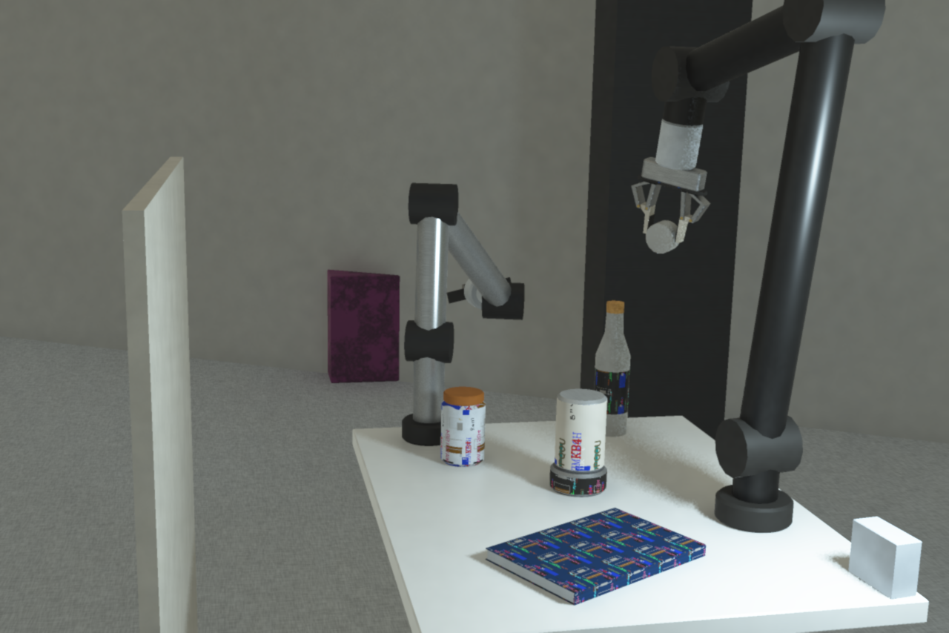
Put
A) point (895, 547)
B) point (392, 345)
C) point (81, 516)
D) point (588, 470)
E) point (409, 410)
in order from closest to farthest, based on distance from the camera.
point (895, 547) → point (588, 470) → point (81, 516) → point (409, 410) → point (392, 345)

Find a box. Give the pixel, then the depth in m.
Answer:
(884, 557), 1.347 m

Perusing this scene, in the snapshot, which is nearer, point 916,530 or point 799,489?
point 916,530

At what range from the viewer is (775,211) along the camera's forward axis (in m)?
1.44

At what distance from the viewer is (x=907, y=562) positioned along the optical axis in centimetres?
133.6

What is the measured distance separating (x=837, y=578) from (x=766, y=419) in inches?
8.96

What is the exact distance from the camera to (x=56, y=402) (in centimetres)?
424.0

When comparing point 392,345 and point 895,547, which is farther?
point 392,345

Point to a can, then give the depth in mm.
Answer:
(577, 482), 1645 mm

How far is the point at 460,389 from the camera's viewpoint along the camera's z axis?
1791mm

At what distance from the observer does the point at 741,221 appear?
4.07m

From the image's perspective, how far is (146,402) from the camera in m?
1.10

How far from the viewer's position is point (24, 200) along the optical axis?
16.791 ft

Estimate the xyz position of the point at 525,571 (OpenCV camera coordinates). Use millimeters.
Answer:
(62, 312, 1373)

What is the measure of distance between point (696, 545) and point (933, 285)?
2.80 m

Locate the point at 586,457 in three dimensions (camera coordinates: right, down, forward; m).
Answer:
(0.163, 0.206, 1.645)

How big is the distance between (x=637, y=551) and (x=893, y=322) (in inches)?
112.15

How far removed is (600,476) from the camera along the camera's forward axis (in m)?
1.66

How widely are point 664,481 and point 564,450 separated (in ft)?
0.61
